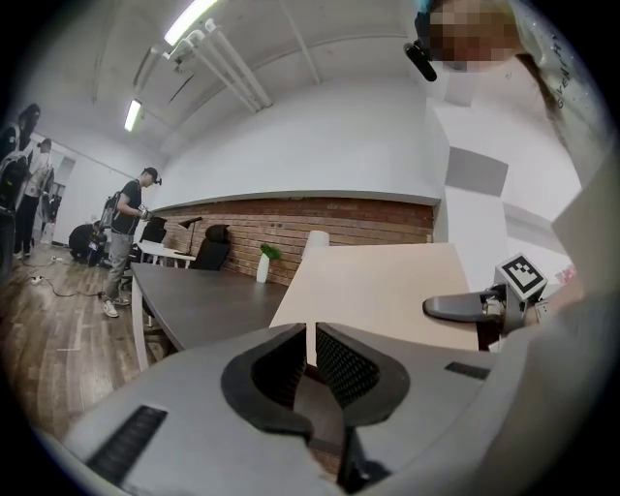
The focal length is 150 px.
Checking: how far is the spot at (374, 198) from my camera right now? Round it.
0.89 m
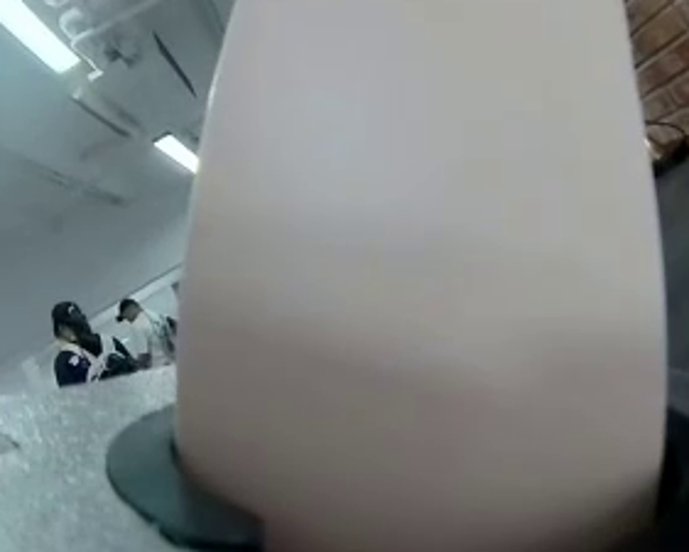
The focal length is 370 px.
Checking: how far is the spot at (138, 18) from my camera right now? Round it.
2.31 m
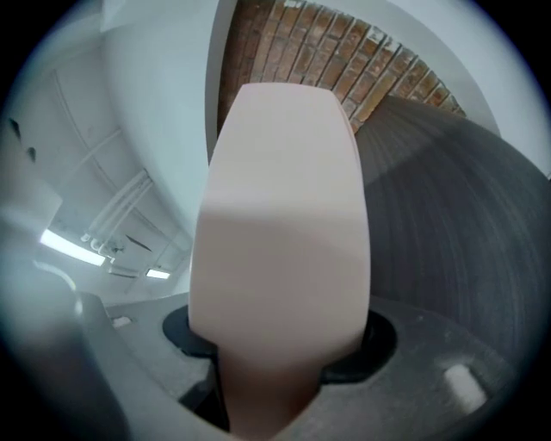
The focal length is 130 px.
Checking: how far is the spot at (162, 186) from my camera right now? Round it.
1.55 m
